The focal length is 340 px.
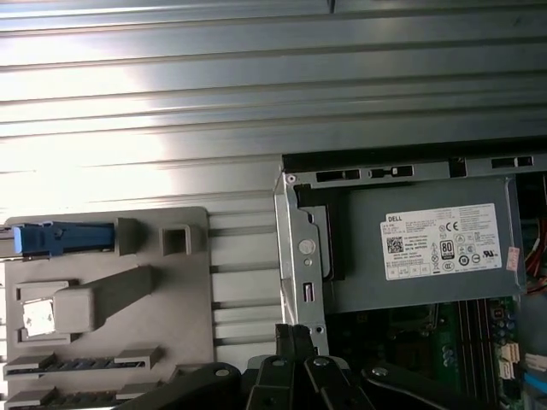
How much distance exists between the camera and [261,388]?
9.3cm

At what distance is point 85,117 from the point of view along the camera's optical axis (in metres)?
0.374

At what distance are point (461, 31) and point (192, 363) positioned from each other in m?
0.483

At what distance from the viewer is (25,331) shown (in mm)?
346

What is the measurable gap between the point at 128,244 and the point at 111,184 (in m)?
0.075

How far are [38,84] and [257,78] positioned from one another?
9.66 inches

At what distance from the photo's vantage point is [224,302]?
0.370 m

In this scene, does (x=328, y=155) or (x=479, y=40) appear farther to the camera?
(x=479, y=40)

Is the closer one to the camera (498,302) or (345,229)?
(345,229)

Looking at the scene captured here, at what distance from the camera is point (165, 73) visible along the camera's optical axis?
1.241 feet

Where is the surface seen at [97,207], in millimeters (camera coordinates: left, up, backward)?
(195, 2, -371)

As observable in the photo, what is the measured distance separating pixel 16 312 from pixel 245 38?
39.0 cm

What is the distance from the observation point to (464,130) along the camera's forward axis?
1.262 feet

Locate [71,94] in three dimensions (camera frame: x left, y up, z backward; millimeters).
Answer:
(227, 129, -375)

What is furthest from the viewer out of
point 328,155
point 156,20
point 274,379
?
point 156,20

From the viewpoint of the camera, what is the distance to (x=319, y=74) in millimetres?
383

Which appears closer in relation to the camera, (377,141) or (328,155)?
(328,155)

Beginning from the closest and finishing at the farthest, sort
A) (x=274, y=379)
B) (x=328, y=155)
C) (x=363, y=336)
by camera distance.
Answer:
(x=274, y=379) < (x=328, y=155) < (x=363, y=336)

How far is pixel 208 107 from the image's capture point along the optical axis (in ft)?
1.240

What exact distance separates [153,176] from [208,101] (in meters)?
0.104

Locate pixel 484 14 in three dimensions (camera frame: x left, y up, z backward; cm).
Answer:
(-24.7, 22.9, -39.2)

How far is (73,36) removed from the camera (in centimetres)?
37.7

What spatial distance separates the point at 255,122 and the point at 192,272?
18.0 cm
